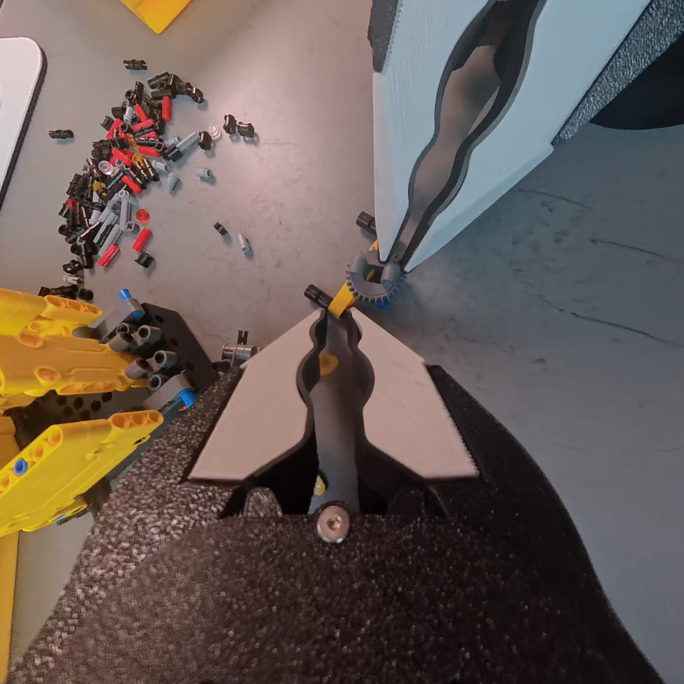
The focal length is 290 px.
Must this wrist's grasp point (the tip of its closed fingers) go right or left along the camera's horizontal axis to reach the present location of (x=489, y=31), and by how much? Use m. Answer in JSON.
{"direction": "right", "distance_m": 0.058}

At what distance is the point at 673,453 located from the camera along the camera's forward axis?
12.0 centimetres

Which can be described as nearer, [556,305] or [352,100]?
[556,305]

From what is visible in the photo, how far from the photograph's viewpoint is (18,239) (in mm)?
208

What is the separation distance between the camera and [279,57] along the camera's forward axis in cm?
18.5

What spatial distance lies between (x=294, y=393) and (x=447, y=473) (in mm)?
46

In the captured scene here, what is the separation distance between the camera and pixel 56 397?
0.506 feet

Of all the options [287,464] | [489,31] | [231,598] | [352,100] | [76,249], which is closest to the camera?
[231,598]

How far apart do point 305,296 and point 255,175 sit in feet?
0.282

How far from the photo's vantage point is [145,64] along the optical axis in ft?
0.676

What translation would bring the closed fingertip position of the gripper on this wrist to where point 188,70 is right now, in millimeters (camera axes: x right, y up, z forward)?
(-106, 174, 46)

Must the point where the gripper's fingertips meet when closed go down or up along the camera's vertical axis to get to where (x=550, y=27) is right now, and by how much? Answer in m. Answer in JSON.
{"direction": "up", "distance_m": 0.071}

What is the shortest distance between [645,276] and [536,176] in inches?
2.71

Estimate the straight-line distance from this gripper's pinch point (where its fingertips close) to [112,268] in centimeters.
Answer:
16.0

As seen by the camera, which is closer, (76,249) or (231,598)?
(231,598)

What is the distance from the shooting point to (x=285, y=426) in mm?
75

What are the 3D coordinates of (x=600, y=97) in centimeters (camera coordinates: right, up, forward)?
(7.7, 7.3, 8.5)

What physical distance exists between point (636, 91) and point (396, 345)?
16.0 cm

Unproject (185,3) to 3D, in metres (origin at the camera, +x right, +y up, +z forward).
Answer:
(-0.111, 0.240, 0.203)

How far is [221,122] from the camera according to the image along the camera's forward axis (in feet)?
0.617

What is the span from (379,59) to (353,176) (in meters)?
0.078

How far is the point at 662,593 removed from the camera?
11.5cm

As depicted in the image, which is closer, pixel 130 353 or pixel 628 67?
pixel 628 67

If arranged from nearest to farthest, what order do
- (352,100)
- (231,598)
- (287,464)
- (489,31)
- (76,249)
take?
(231,598)
(287,464)
(489,31)
(352,100)
(76,249)

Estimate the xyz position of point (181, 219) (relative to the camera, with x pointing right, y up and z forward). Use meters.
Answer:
(-0.103, 0.078, 0.184)

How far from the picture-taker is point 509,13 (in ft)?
0.337

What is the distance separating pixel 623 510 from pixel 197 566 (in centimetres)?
16.4
